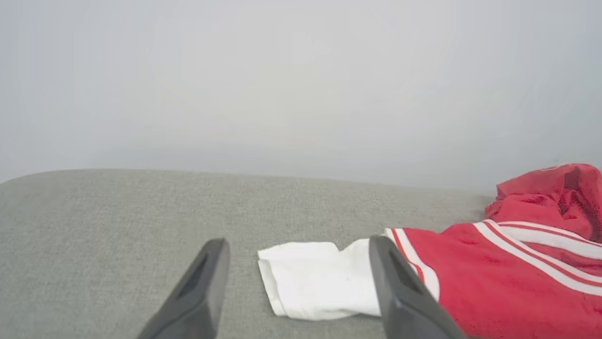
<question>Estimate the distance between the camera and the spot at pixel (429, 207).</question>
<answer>Looks like 0.368 m.</answer>
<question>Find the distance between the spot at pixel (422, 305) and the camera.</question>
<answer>Around 0.079 m.</answer>
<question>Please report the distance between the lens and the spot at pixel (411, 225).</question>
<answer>Roughly 0.341 m.</answer>
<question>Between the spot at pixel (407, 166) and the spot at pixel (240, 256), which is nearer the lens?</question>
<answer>The spot at pixel (240, 256) is in front.</answer>
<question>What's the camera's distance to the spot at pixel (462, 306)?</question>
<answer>I'd say 0.231 m.</answer>
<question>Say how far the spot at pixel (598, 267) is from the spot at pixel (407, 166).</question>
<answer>roughly 0.330 m</answer>
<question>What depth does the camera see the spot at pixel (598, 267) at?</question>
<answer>0.266 m or so.</answer>
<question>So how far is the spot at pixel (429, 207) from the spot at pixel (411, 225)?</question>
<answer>Just about 0.041 m.</answer>
